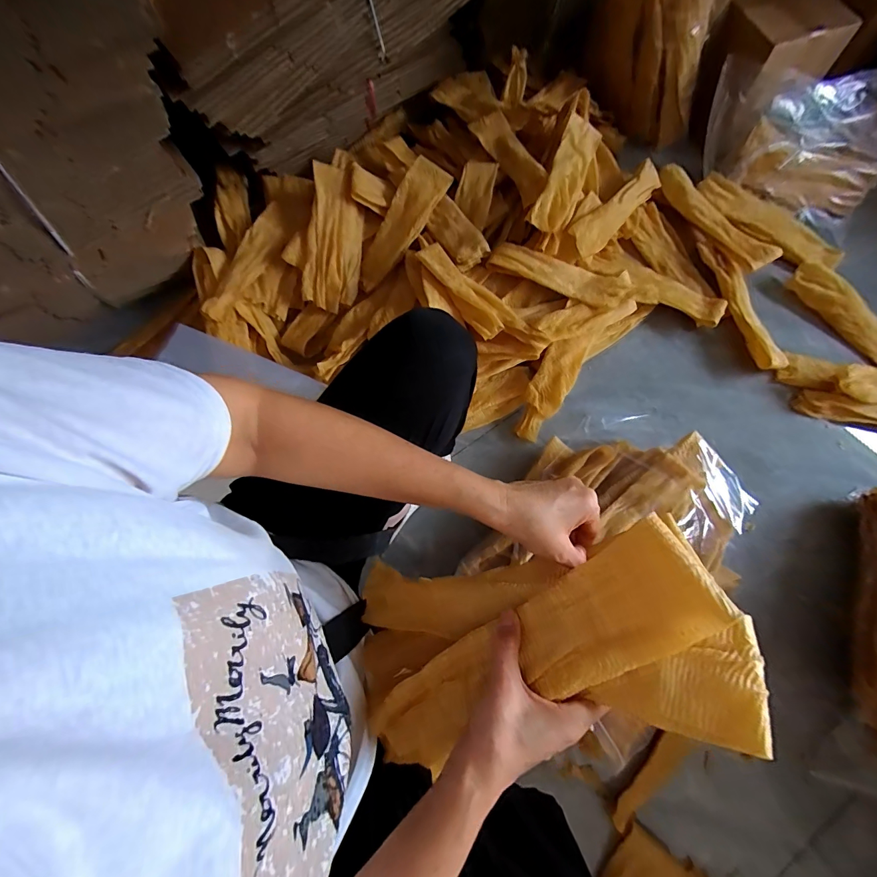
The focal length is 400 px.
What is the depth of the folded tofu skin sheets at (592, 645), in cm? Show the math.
Opposite edges: (362, 653), (756, 635)
Actual size: about 33.6 cm
Size in pixels = sqrt((756 - 362)^2 + (653 - 635)^2) = 394 px
Depth = focal length * actual size / size in pixels = 400 * 33.6 / 394 = 34.1 cm
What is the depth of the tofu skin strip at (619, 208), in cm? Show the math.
Opposite edges: (575, 245), (657, 172)
Actual size: about 23.5 cm
Size in pixels = sqrt((657 - 575)^2 + (245 - 172)^2) = 110 px
Depth = focal length * actual size / size in pixels = 400 * 23.5 / 110 = 85.5 cm
